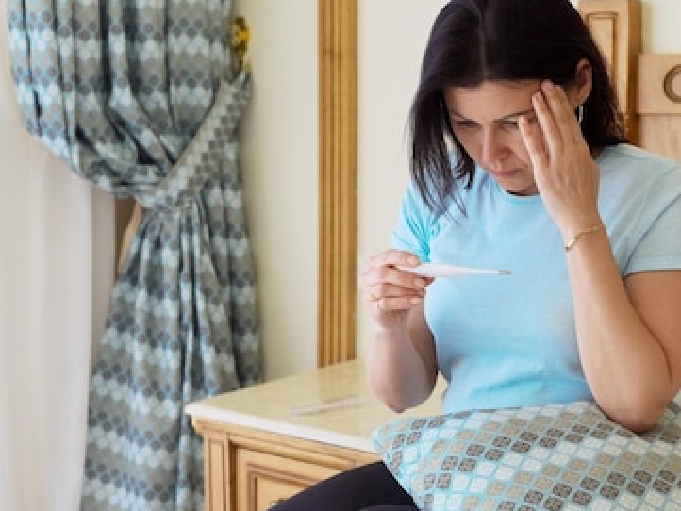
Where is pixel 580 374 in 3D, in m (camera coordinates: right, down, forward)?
(0.29, 0.15, 1.72)

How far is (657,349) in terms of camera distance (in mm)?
1612

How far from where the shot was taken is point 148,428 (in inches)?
108

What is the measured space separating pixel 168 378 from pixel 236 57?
0.66 m

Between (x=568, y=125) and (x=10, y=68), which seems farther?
(x=10, y=68)

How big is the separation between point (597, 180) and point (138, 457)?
4.47ft

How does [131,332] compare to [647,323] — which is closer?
[647,323]

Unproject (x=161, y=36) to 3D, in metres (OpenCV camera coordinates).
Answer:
(-0.34, -0.42, 2.73)

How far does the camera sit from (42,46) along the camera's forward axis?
256 centimetres

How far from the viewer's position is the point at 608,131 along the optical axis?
1.81m

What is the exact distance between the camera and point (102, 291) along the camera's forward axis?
2851 mm

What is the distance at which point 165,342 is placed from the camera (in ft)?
9.13

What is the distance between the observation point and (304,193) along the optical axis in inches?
112

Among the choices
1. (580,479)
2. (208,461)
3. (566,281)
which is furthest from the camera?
(208,461)

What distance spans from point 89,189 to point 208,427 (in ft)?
1.90

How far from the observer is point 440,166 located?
1859 millimetres

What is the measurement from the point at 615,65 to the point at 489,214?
0.64m

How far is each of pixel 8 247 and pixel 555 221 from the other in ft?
4.38

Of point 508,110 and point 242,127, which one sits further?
point 242,127

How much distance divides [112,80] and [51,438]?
694mm

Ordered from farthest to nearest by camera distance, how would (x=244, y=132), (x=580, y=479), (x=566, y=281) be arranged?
(x=244, y=132), (x=566, y=281), (x=580, y=479)

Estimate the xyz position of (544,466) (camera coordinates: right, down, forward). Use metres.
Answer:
(0.21, 0.22, 1.48)

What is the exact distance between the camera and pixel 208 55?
280 cm
